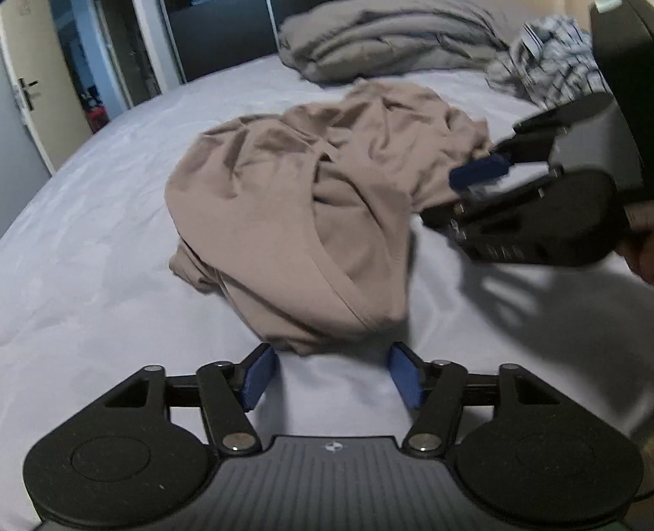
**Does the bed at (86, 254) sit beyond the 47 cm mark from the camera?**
No.

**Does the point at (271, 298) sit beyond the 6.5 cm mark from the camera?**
Yes.

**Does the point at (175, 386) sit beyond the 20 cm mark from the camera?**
No.

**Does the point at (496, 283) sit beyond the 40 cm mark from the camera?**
No.

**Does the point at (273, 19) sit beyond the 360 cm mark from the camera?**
No.

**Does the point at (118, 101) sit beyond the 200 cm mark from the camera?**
Yes.

